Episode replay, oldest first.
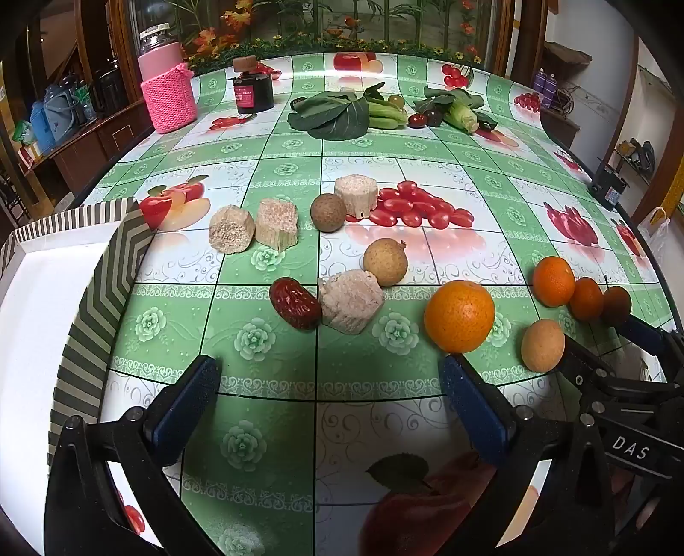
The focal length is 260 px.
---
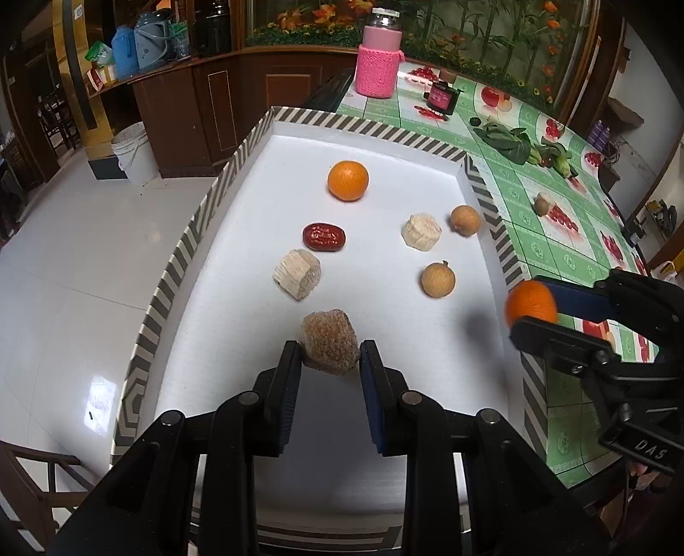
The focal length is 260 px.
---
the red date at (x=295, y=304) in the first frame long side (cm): 2.9
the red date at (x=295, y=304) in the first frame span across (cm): 1.7
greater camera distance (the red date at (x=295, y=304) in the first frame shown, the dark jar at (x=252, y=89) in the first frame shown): dark jar
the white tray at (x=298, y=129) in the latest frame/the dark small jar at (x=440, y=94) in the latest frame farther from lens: dark small jar
